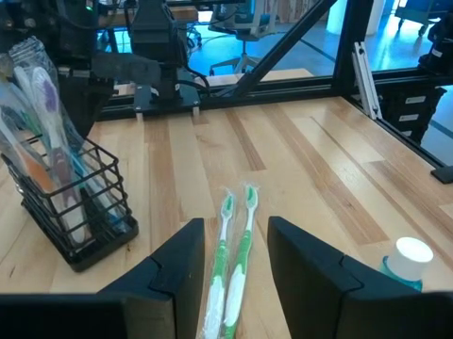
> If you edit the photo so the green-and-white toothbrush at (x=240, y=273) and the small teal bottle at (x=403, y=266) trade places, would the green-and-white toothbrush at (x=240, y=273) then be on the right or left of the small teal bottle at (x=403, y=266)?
Right
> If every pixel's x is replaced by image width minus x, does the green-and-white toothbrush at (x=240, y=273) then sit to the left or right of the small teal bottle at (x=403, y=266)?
Right
